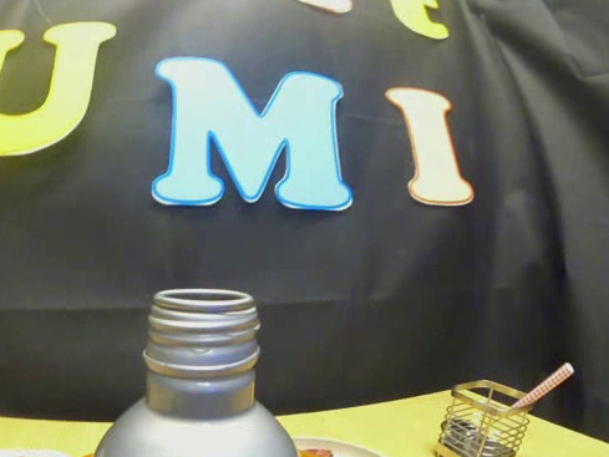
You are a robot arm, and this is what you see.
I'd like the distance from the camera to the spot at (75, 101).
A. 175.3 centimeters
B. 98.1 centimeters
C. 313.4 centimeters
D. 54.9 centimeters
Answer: D. 54.9 centimeters
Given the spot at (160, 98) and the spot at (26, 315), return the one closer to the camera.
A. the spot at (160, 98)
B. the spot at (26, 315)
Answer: B. the spot at (26, 315)
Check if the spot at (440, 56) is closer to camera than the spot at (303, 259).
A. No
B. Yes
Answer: A. No
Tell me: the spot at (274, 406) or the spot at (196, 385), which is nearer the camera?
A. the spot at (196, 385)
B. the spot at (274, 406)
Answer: A. the spot at (196, 385)
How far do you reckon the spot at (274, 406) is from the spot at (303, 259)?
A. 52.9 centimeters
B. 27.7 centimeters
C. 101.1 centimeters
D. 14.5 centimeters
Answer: B. 27.7 centimeters
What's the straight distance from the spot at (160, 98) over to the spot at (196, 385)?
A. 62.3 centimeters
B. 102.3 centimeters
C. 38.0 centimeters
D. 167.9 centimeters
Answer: A. 62.3 centimeters
